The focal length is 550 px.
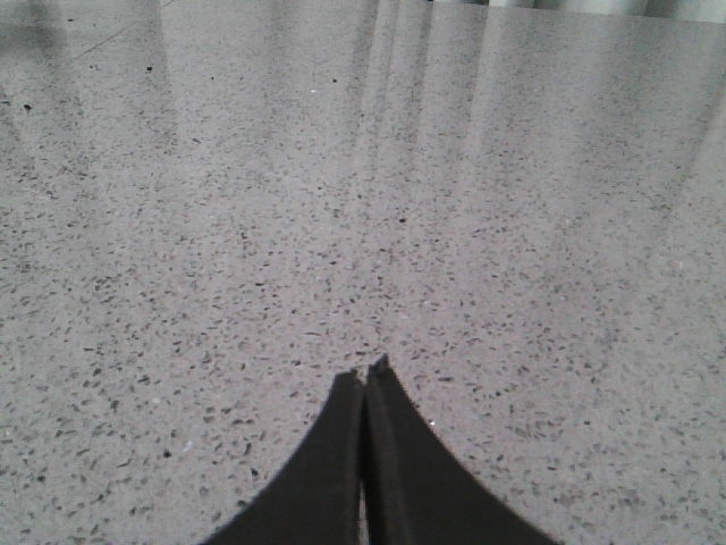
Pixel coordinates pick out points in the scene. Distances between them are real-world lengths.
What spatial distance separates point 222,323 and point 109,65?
0.909 feet

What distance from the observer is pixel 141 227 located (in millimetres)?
233

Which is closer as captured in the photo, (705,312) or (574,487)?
(574,487)

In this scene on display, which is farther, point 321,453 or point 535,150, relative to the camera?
point 535,150

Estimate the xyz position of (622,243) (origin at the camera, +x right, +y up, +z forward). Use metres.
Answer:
(0.110, 0.007, 0.241)

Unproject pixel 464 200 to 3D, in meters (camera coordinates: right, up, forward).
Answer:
(0.046, 0.029, 0.264)

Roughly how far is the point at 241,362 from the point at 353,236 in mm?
80

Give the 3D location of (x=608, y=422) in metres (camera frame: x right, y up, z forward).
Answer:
(0.071, -0.048, 0.166)

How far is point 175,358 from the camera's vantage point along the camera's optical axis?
177 mm

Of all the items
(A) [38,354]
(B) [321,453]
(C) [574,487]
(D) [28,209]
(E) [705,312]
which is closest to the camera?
(B) [321,453]

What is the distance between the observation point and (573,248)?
236mm

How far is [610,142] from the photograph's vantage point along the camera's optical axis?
32.4cm

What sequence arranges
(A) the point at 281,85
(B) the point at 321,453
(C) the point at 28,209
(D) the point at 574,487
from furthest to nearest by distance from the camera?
(A) the point at 281,85
(C) the point at 28,209
(D) the point at 574,487
(B) the point at 321,453

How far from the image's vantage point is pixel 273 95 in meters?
0.35

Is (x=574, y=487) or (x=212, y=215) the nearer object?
(x=574, y=487)

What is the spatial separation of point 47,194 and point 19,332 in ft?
0.29

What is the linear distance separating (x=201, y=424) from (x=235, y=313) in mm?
46

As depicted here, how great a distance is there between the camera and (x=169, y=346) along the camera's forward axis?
181 millimetres

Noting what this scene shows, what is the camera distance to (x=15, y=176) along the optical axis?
261 millimetres

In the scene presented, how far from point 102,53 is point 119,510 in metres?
0.36

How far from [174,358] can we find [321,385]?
0.158 feet

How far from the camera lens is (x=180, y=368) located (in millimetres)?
174

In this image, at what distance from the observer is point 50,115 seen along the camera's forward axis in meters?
0.32
